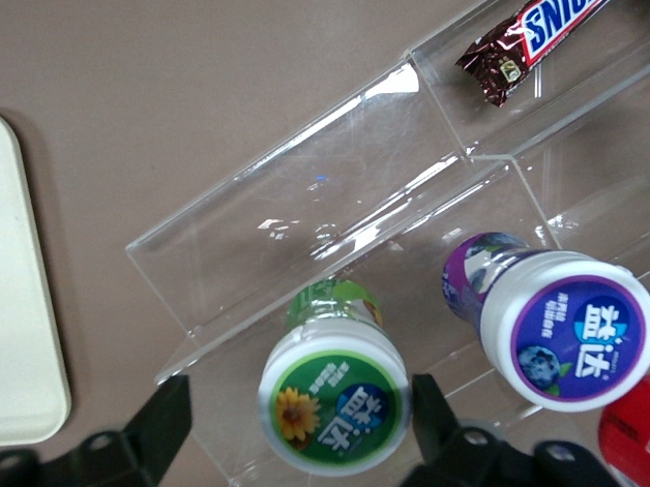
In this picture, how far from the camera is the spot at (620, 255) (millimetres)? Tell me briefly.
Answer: The spot at (620, 255) sits 294 millimeters from the camera.
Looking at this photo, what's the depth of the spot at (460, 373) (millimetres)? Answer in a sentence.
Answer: The distance from the camera to the spot at (460, 373) comes out to 311 millimeters.
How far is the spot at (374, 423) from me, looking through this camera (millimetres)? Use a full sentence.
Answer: The photo places the spot at (374, 423) at a depth of 138 millimeters.
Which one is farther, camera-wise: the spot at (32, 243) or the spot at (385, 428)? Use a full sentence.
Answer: Between the spot at (32, 243) and the spot at (385, 428), the object deeper in the scene is the spot at (32, 243).
